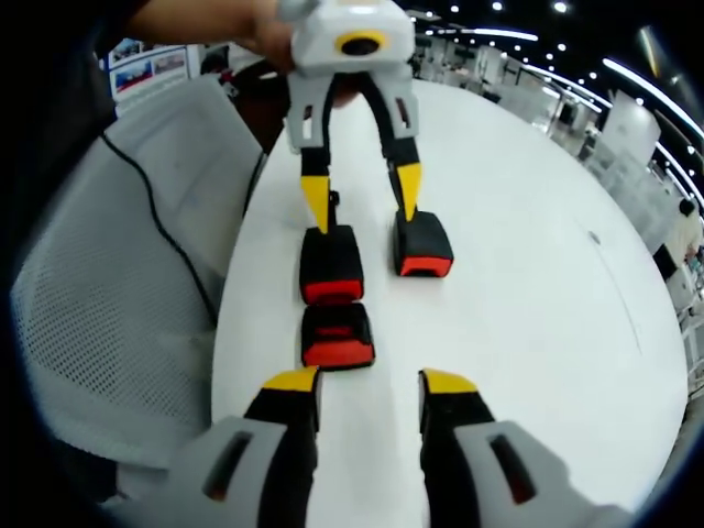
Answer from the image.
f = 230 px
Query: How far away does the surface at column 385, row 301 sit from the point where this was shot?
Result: Roughly 7.9 in.
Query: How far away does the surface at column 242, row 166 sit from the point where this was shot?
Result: Roughly 11.3 in.
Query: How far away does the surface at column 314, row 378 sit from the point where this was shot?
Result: Roughly 3.6 in.
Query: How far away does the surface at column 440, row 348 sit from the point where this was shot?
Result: Roughly 6.9 in.
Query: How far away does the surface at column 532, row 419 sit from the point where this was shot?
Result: Roughly 5.2 in.
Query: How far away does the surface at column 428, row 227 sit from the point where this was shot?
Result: Roughly 8.4 in.
